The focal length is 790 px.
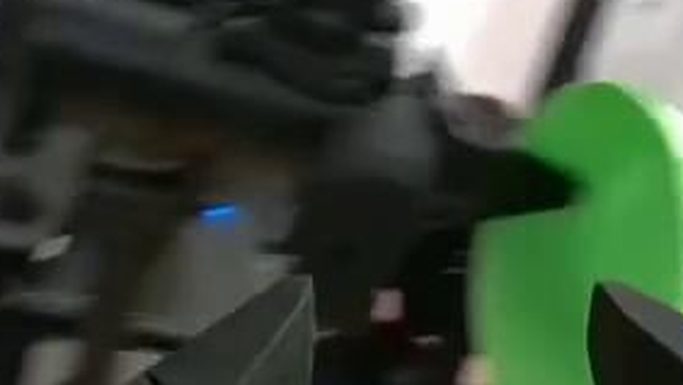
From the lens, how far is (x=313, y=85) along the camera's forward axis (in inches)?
10.95

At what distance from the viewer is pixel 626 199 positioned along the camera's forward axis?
0.297 meters

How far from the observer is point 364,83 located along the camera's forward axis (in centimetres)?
28.2

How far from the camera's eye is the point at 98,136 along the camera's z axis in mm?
279

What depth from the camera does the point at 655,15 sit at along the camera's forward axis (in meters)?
3.032

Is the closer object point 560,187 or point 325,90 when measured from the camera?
point 325,90

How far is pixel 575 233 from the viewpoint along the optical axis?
1.029 feet

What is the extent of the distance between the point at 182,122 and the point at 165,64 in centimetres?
2.1

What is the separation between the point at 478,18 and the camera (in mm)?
3548

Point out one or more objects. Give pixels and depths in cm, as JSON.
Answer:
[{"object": "bowl", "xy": [628, 187], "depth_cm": 29.5}]

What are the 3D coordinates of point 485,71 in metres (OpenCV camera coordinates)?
(0.672, -0.564, 3.613)

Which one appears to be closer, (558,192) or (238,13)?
(238,13)

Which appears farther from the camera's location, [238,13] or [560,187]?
[560,187]

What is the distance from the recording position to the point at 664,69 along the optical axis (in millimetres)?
3083

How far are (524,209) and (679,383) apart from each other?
0.794 feet

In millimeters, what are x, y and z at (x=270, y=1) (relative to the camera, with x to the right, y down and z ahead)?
(-25, -67, 275)

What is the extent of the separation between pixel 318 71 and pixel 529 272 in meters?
0.127

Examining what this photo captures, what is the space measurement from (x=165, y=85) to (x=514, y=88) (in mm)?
3538
